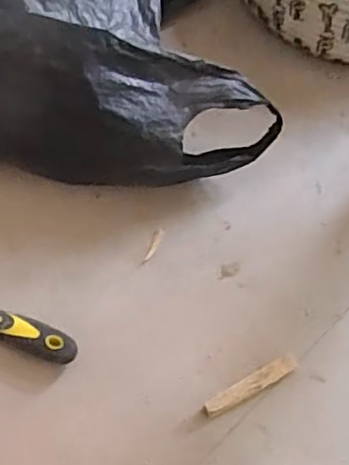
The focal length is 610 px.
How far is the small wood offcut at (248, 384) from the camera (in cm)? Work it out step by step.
Edge pixels: (203, 415), (293, 360)
True span ≈ 9.2 cm
Apparent span = √((293 - 203)² + (415 - 360)²) = 105 px
Distance = focal length × true span / apparent span = 610 × 9.2 / 105 = 53.4 cm
